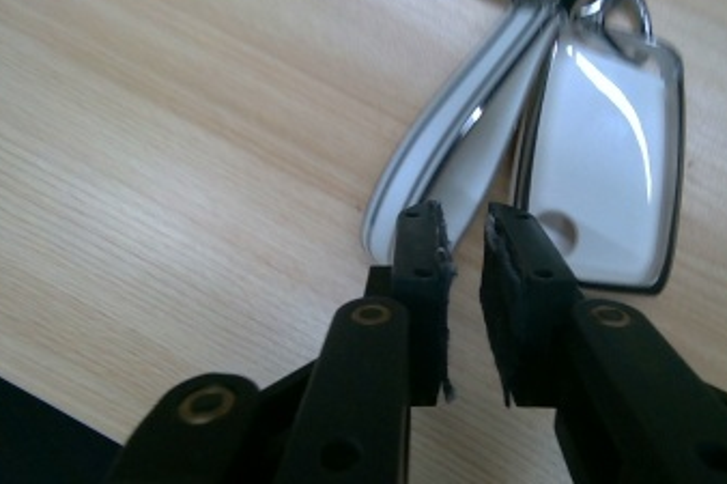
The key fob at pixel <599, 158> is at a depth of 13 cm.
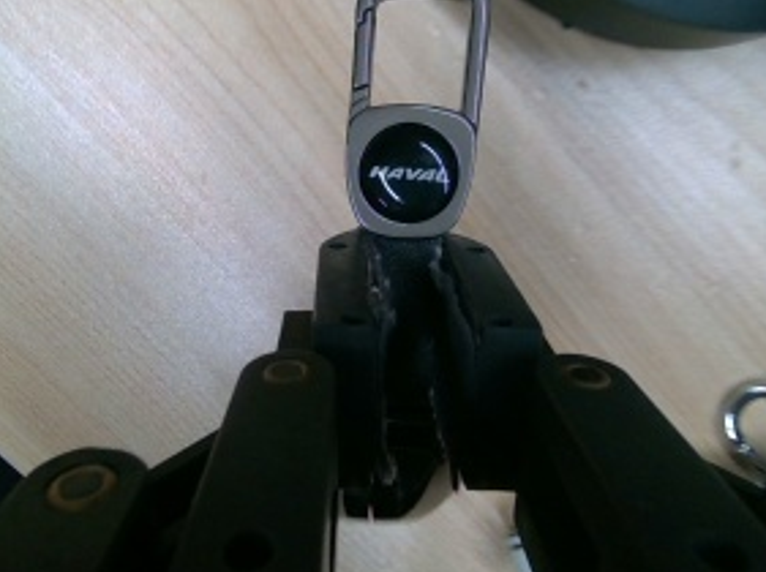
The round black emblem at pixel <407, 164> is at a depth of 8 cm.
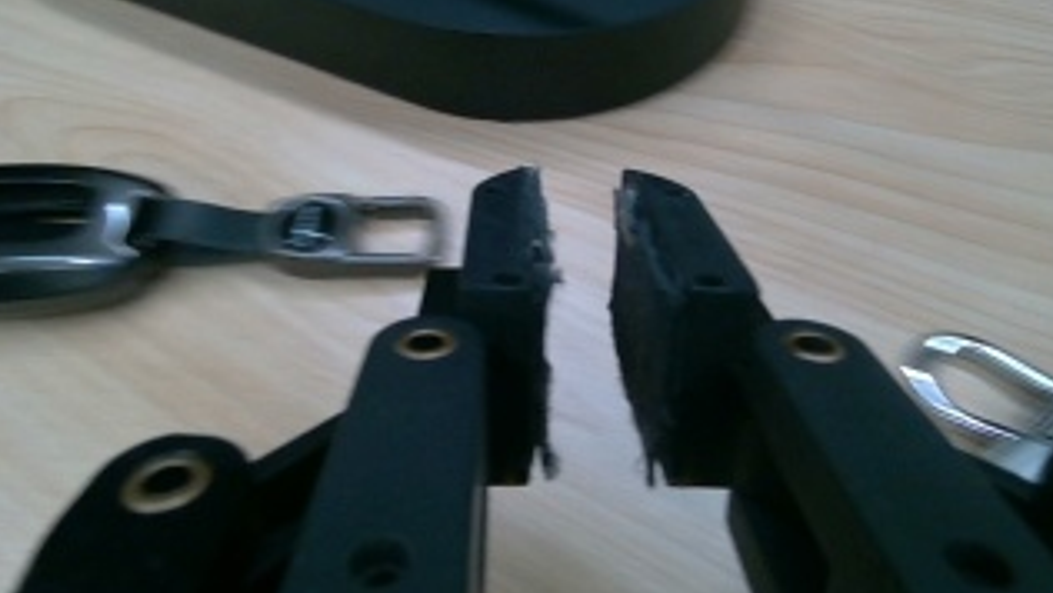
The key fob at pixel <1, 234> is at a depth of 17 cm.
